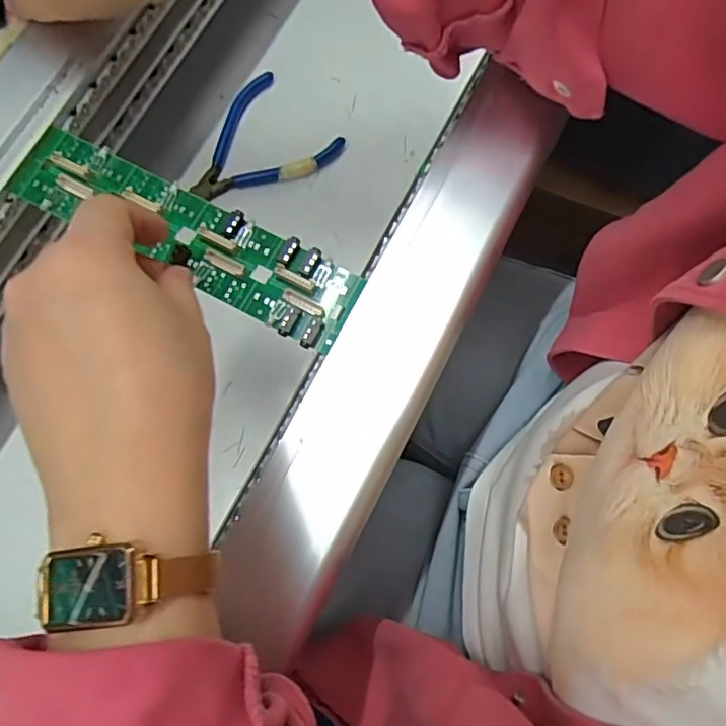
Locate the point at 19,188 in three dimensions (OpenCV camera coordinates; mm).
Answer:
(-172, -88, 299)

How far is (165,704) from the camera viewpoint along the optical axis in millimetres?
145

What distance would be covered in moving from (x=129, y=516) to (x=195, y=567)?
2.3 centimetres

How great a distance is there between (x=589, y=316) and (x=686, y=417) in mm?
158

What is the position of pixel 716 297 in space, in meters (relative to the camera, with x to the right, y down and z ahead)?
(0.129, -0.024, 0.216)

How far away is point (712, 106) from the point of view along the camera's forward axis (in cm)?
24.4

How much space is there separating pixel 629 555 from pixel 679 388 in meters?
0.07

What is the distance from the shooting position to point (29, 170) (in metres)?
0.30

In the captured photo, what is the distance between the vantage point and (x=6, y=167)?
295mm

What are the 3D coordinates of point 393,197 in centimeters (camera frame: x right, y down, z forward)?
(2.4, -12.8, 45.8)

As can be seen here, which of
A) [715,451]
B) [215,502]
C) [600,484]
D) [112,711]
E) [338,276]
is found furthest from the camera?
[215,502]

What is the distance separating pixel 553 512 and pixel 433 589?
0.469ft

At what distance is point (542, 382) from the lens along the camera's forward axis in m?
0.41

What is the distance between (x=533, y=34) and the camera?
245 millimetres

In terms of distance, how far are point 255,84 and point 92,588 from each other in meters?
0.38

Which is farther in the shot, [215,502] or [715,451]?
[215,502]

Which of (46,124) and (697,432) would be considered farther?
(46,124)

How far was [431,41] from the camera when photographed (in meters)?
0.25

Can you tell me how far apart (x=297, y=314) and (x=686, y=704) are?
0.20 m

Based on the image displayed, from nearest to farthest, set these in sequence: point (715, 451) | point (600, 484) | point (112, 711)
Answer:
point (112, 711) < point (715, 451) < point (600, 484)

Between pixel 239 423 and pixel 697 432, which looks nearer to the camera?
pixel 697 432

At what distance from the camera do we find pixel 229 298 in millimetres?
283

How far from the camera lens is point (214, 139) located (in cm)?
42.3
